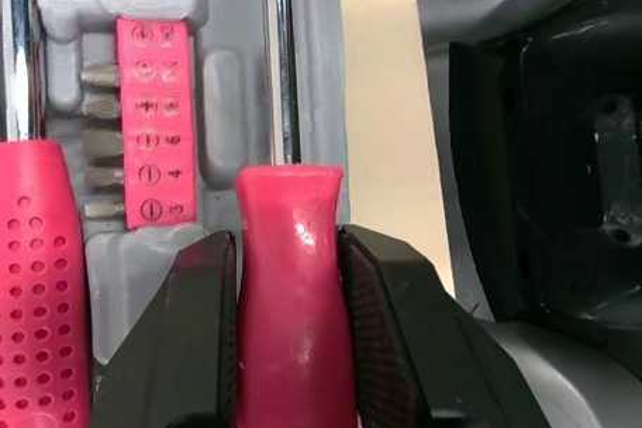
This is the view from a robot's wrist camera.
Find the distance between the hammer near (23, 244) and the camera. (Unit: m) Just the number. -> 0.113
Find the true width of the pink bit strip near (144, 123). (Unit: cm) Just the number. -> 1.6
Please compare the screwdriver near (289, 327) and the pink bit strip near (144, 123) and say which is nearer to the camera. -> screwdriver
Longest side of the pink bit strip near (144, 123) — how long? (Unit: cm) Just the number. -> 4.7
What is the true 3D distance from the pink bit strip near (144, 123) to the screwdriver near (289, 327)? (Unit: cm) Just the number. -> 5.9
